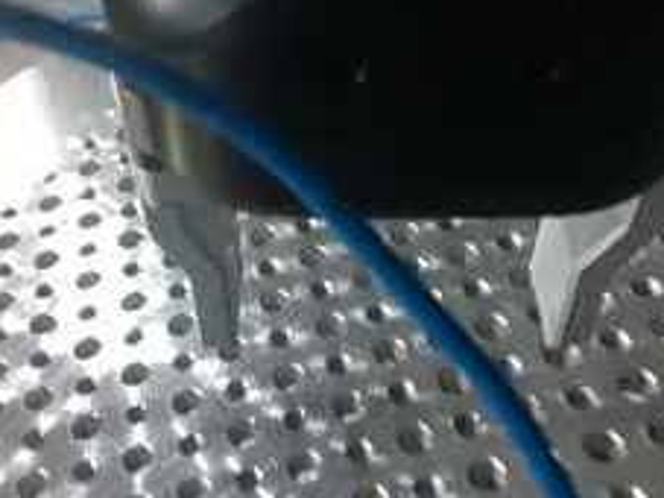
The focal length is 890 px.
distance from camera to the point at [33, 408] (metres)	0.246
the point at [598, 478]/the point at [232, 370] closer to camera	point at [598, 478]
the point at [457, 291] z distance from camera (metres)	0.249
